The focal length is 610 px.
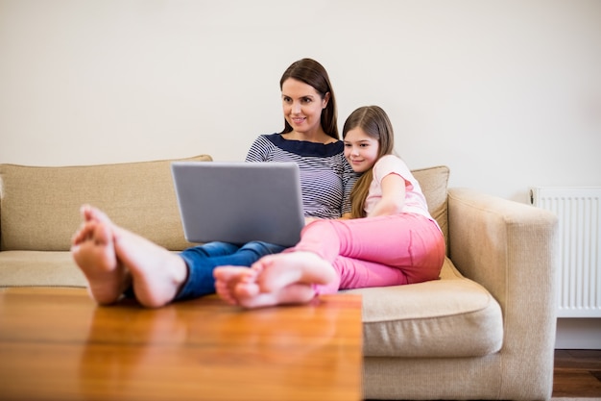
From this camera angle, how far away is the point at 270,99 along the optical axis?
2.60 metres

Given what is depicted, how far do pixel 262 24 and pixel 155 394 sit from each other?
6.81 ft

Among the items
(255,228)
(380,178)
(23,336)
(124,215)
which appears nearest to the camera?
(23,336)

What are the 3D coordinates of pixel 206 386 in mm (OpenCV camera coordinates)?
(-123, 243, 793)

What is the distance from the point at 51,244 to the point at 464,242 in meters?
1.53

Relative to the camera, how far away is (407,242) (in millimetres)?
1675

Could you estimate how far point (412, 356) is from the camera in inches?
61.7

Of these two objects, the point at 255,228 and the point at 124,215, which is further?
the point at 124,215

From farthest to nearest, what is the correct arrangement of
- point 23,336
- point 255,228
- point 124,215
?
1. point 124,215
2. point 255,228
3. point 23,336

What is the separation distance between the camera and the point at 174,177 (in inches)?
60.0

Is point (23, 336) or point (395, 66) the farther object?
point (395, 66)

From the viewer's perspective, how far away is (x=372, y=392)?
1591 mm

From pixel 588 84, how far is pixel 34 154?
240 centimetres

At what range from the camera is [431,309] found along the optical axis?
1550 mm

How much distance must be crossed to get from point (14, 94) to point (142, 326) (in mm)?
2047

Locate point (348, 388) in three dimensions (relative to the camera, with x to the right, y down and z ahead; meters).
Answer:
(0.06, 0.24, 0.79)

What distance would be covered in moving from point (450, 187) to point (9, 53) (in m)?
2.03

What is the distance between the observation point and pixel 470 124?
2.54m

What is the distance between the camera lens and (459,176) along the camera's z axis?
2.55m

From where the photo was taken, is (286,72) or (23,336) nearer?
(23,336)

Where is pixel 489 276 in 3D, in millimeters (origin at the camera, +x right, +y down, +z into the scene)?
(539, 217, 1729)

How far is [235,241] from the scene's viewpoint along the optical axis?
161 cm

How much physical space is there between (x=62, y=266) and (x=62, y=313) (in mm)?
799
